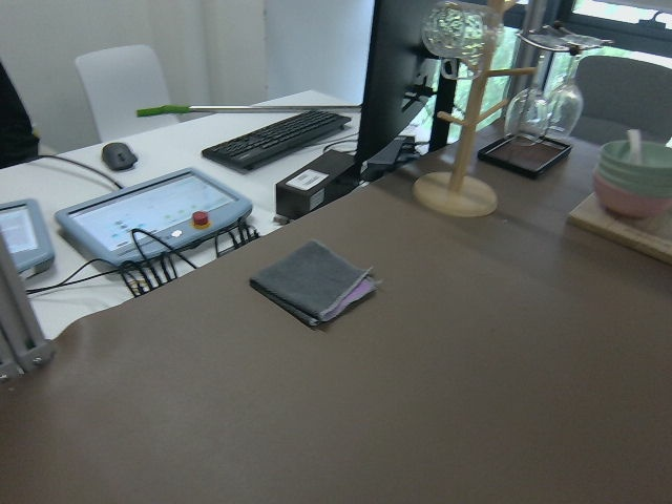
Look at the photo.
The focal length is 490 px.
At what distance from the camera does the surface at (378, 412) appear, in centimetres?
48.8

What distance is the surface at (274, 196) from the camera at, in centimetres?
103.8

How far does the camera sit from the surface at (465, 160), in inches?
33.0

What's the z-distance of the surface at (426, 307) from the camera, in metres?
0.624

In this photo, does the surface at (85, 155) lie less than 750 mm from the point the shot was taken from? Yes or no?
no

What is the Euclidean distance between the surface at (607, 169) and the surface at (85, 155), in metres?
1.082

